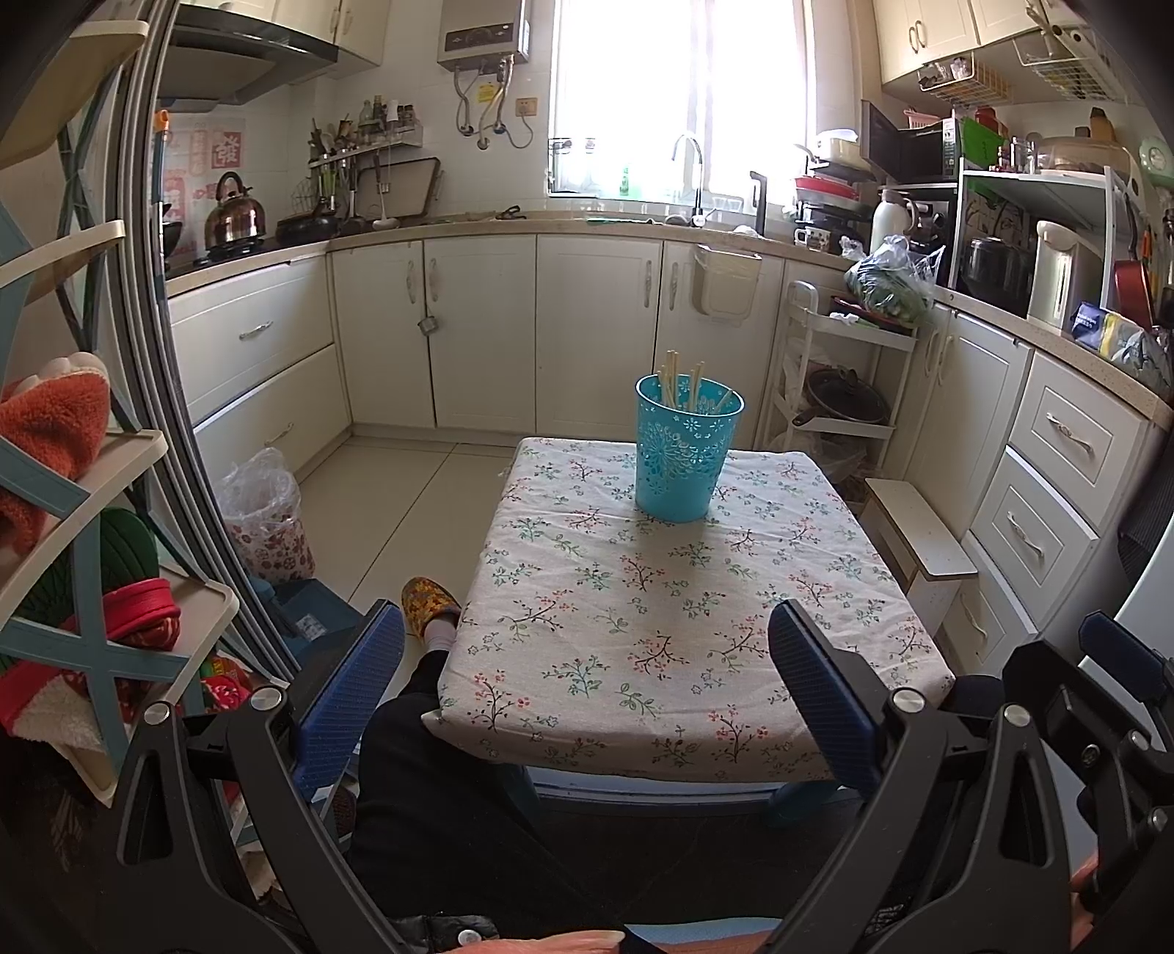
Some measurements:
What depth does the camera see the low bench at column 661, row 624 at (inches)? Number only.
16.5

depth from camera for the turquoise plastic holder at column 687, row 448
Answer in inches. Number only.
19.7

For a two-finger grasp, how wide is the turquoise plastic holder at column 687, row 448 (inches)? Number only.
4.4

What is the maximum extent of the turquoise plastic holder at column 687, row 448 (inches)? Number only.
8.3

